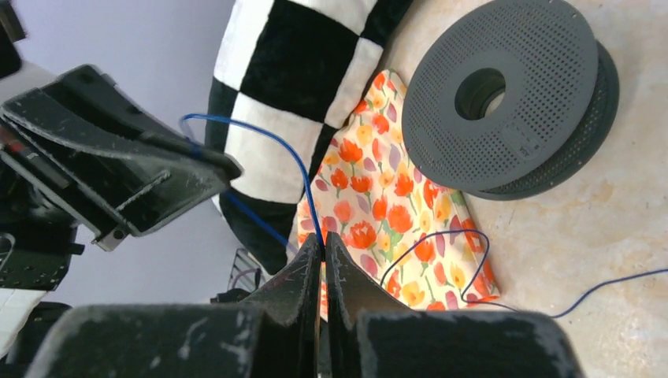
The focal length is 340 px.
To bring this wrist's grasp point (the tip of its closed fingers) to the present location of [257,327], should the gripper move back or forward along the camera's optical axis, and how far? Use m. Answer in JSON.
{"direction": "back", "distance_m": 0.116}

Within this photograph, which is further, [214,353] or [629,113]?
[629,113]

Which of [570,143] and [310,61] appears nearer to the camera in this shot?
[570,143]

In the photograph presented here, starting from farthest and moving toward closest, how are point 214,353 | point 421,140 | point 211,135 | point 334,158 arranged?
point 211,135
point 334,158
point 421,140
point 214,353

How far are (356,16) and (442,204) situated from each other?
1.010ft

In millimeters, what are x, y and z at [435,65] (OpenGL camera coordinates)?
(117, 146, -395)

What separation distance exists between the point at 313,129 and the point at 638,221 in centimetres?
41.0

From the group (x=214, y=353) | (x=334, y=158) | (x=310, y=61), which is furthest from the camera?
(x=334, y=158)

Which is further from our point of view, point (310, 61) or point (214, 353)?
point (310, 61)

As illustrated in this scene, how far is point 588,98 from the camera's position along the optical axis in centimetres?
26.5

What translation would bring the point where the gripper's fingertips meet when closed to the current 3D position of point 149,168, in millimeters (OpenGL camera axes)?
(-99, 33, -40)

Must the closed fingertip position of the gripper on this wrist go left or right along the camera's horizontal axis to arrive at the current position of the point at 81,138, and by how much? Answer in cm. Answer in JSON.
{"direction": "left", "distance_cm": 12.7}

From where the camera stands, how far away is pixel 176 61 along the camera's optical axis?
28.94 inches

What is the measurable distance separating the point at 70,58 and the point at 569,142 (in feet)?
2.629

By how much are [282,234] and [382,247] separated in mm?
199

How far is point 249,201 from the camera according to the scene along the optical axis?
57.0 cm

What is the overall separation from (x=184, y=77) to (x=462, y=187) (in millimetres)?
666

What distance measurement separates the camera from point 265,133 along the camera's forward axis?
52.5 cm

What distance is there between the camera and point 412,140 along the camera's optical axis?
1.317ft

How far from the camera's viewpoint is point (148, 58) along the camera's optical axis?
2.307 feet

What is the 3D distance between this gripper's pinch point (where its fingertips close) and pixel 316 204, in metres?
0.348

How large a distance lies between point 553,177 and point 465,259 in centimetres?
11.8

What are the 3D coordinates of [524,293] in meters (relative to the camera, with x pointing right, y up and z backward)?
(0.189, -0.102, -0.337)

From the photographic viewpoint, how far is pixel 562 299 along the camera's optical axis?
31.1 centimetres

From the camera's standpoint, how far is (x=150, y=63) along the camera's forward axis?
2.320ft

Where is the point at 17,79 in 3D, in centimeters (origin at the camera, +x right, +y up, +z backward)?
(-18.9, 6.7, -20.1)

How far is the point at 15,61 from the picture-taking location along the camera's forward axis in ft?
0.668
